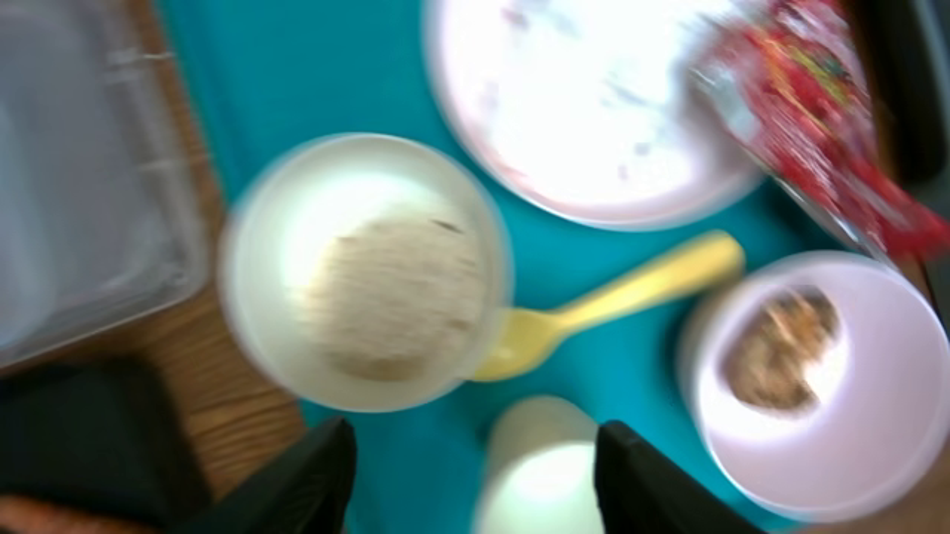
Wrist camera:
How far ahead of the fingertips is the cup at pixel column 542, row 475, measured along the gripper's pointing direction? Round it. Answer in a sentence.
The forward distance from the fingertips along the tool axis to the cup at pixel column 542, row 475 is 6 centimeters.
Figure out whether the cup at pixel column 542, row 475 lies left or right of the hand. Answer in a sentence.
Measured against the claw, the cup at pixel column 542, row 475 lies right.
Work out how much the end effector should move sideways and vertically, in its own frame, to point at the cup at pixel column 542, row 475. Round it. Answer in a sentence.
Move the gripper 3 centimeters to the right and 8 centimeters down.
